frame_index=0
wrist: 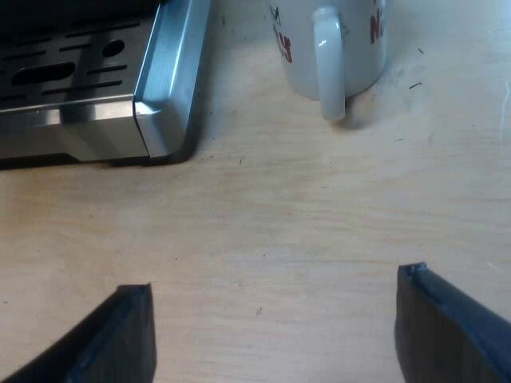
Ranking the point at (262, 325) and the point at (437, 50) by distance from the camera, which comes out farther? The point at (437, 50).
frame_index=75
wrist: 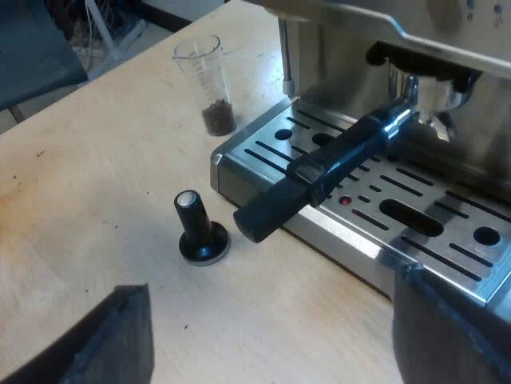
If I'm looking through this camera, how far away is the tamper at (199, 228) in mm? 459 millimeters.
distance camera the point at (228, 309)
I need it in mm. 438 millimeters.
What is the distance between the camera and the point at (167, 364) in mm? 411 millimeters.
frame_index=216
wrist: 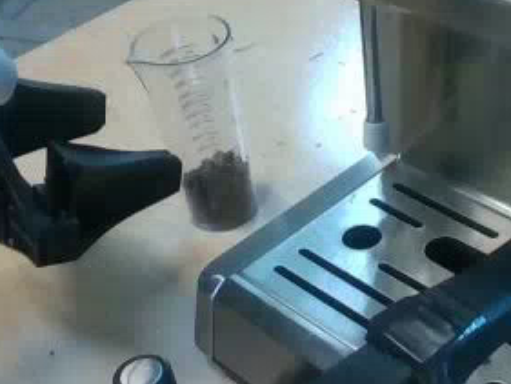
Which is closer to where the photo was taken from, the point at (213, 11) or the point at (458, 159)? The point at (458, 159).
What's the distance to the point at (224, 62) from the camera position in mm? 581 millimeters.
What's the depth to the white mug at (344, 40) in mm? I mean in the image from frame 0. 327 millimeters.
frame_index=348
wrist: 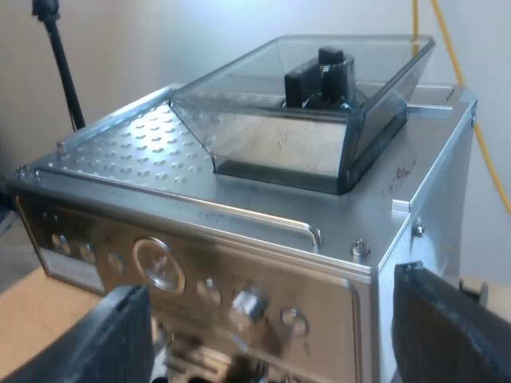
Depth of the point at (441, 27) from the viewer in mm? 978 millimeters.
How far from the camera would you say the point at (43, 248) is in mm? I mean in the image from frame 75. 530 millimeters.
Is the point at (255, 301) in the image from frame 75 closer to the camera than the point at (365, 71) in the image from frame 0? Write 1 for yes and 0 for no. 0
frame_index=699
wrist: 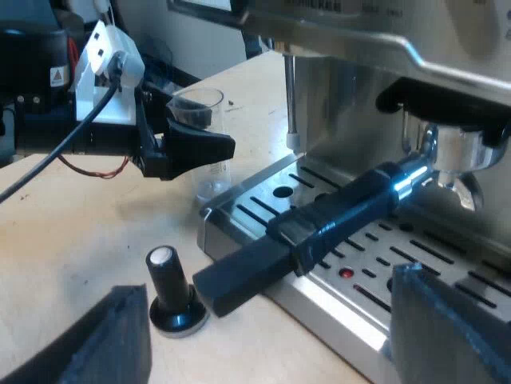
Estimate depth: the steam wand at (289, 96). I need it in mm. 435 millimeters.
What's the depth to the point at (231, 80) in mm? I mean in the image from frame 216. 592 millimeters.
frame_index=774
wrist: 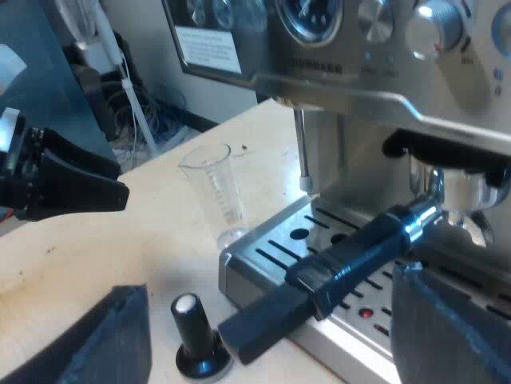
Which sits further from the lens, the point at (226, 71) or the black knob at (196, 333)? The black knob at (196, 333).
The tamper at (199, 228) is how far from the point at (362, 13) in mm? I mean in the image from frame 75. 255 millimeters.
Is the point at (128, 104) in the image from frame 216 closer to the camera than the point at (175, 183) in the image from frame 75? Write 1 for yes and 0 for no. 0
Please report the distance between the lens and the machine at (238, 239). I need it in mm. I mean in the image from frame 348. 275 millimeters.
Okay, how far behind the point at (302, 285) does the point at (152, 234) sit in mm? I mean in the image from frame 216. 144 millimeters.
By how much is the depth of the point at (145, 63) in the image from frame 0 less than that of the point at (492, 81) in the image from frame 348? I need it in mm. 632 millimeters.
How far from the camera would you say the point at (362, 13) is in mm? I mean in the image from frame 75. 271 millimeters.
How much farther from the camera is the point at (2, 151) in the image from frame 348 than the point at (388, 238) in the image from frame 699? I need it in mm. 1813 millimeters.
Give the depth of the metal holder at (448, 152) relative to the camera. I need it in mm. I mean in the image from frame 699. 268 millimeters.
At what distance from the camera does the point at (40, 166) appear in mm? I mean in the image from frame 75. 635 millimeters.
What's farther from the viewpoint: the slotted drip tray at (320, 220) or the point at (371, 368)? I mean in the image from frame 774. The slotted drip tray at (320, 220).
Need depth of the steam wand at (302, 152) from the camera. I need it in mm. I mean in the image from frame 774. 457 millimeters.
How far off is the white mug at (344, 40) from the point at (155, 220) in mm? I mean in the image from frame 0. 180 millimeters.
